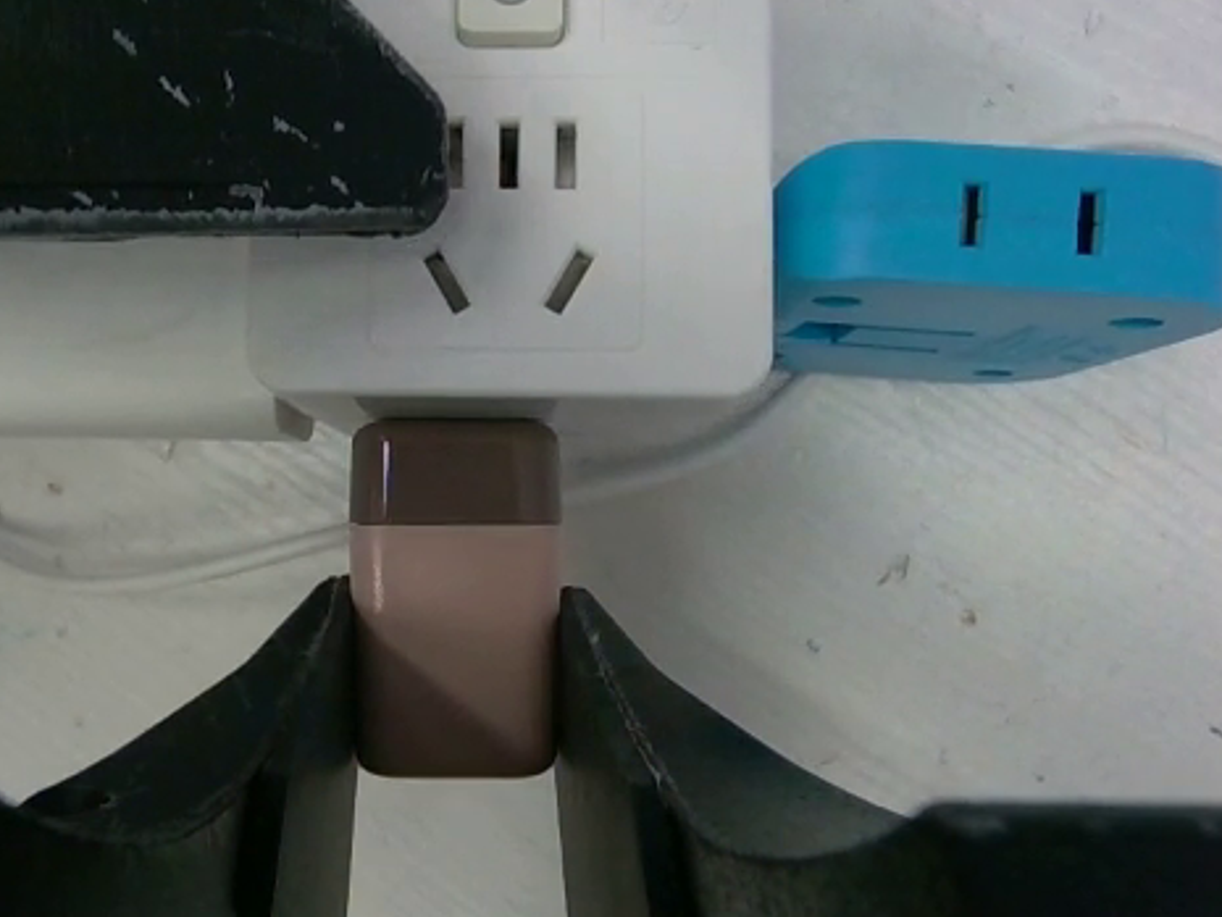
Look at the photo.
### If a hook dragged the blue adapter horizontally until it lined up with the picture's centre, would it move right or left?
left

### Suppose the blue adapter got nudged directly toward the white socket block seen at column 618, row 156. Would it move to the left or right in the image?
left

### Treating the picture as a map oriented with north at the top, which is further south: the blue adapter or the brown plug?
the brown plug

